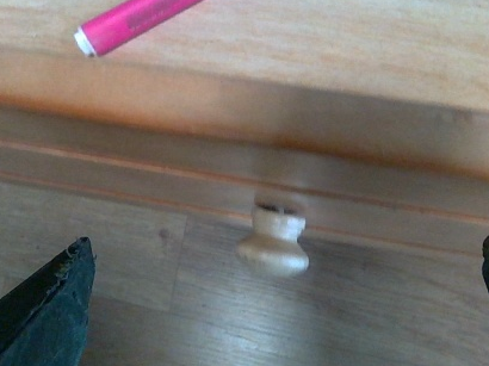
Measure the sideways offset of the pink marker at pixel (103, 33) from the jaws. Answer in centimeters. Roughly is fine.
7 cm left.
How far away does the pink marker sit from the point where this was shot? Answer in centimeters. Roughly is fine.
21 cm.
